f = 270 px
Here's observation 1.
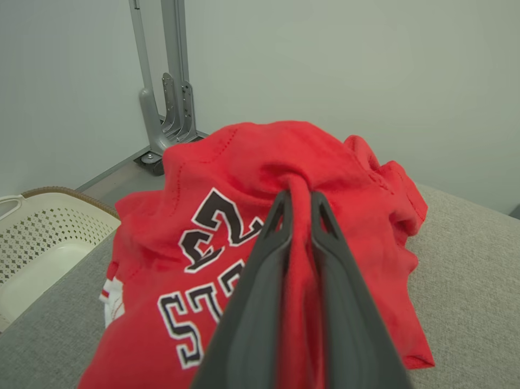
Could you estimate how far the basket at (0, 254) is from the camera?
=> I'd estimate 20.7 inches.
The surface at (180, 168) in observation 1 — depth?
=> Roughly 5.2 inches from the viewpoint.
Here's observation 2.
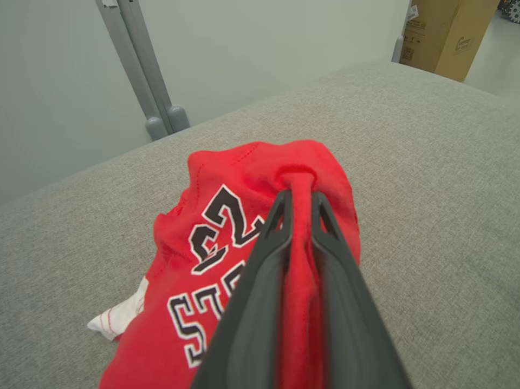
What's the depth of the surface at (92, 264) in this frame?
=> 8.6 inches.
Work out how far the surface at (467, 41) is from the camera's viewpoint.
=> Roughly 35.8 inches.
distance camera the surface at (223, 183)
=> It's roughly 4.4 inches from the lens.
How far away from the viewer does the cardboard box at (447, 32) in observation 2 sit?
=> I'd estimate 32.4 inches.
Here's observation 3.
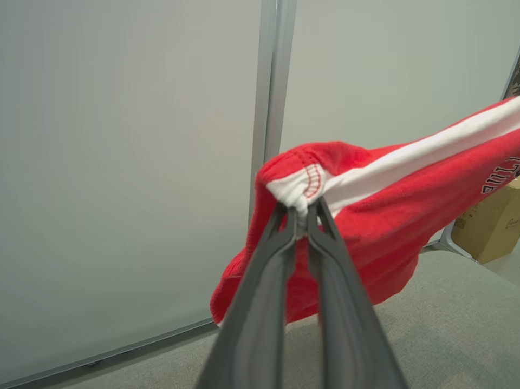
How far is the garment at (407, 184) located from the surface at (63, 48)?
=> Looks like 18.6 inches.
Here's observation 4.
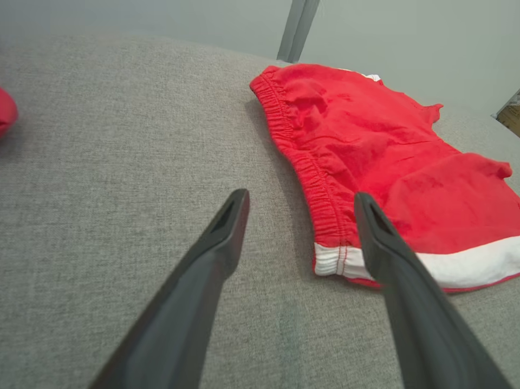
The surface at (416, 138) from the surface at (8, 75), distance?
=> Around 14.5 inches, point to point.
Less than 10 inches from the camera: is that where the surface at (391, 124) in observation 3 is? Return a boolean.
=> false
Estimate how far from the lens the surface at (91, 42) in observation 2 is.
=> That's 18.9 inches.
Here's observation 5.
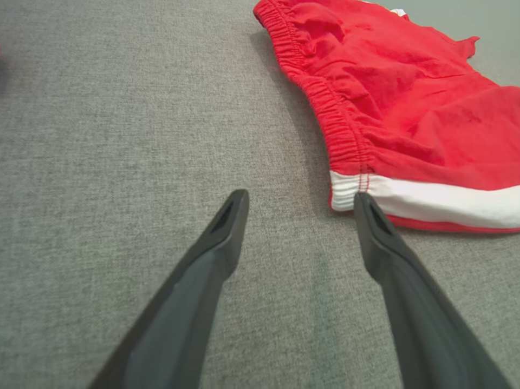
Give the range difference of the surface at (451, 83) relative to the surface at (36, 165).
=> Roughly 3.7 inches farther from the camera.
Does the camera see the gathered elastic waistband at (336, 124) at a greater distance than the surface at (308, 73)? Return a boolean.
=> false
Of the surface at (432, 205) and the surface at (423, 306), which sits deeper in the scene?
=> My answer is the surface at (432, 205).
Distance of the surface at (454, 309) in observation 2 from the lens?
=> It's about 6.6 inches away.
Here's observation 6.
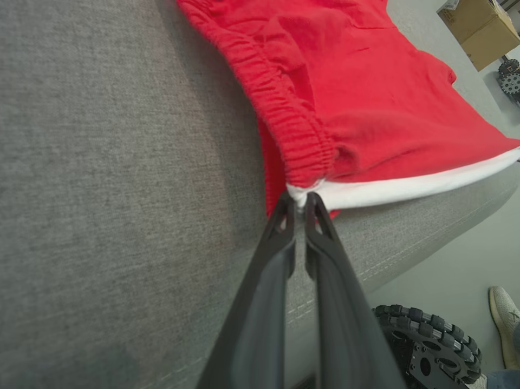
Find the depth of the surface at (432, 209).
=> 8.3 inches, roughly.
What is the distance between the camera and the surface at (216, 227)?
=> Around 4.7 inches.
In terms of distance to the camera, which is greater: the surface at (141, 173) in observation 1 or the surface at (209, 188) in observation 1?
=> The surface at (141, 173) in observation 1 is the more distant one.
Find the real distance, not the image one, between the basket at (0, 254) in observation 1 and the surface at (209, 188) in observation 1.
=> Approximately 24.4 inches.
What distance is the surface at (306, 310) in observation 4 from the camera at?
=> About 5.8 inches from the camera.
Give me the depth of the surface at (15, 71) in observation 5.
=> Estimated at 6.1 inches.
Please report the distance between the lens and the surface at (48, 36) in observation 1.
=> I'd estimate 18.4 inches.
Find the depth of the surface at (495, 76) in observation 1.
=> Depth: 16.5 inches.
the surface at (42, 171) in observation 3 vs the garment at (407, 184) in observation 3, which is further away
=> I think the surface at (42, 171) in observation 3.
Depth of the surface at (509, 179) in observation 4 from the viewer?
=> Close to 12.2 inches.
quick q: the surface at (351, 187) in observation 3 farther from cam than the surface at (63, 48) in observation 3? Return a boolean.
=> false
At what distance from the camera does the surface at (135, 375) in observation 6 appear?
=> I'd estimate 3.9 inches.
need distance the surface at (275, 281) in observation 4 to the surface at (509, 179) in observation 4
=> 14.6 inches or so.
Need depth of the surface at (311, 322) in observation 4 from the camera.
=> I'd say 5.7 inches.
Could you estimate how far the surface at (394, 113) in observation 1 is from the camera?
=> Close to 21.4 inches.
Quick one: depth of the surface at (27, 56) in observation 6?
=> About 3.9 inches.
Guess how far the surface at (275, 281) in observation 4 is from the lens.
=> Roughly 6.0 inches.
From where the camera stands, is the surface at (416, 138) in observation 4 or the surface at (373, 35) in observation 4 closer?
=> The surface at (416, 138) in observation 4 is nearer the lens.
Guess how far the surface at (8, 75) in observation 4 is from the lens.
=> Its depth is about 7.9 inches.
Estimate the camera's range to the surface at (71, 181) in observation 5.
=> I'd estimate 5.0 inches.
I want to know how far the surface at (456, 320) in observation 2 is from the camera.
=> Its depth is about 6.4 inches.
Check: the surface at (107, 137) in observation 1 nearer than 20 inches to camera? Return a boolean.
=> false
